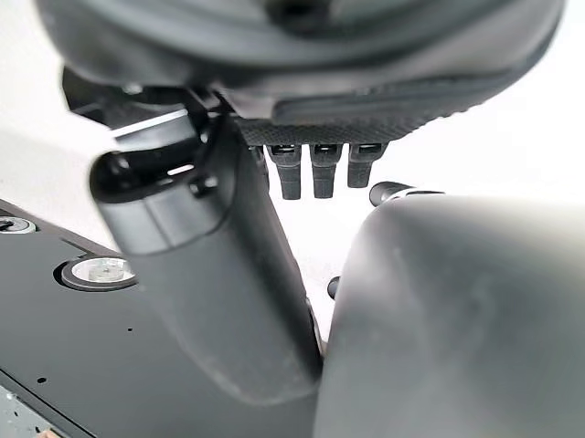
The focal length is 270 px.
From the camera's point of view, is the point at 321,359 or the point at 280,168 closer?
the point at 321,359

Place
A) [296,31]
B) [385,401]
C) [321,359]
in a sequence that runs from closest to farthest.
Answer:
[296,31] → [385,401] → [321,359]

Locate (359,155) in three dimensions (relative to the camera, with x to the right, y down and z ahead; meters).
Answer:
(0.037, -0.039, 0.145)

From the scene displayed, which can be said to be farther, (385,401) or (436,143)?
(436,143)

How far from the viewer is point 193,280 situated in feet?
0.21

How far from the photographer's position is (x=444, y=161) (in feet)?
1.68

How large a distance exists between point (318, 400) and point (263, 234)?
6.4 centimetres

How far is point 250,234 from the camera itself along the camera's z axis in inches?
2.58

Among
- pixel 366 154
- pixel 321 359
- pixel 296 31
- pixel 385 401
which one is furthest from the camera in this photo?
pixel 366 154

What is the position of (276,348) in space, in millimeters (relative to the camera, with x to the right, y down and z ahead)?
(-4, 35, 79)

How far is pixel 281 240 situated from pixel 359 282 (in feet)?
0.11

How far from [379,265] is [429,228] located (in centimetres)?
2.0

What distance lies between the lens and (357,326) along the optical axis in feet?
0.28

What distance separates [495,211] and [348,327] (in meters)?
0.06

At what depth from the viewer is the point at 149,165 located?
0.200ft

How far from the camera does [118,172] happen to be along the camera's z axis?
0.06m

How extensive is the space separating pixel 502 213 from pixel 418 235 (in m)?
0.03

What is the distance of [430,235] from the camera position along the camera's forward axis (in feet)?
0.28

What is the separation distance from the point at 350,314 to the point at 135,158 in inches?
2.96

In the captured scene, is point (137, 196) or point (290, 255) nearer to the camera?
point (137, 196)

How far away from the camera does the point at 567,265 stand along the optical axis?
0.216 ft

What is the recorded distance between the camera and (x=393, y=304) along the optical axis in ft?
0.26

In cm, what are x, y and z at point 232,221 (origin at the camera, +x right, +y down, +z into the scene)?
(-1.3, -0.2, 6.1)
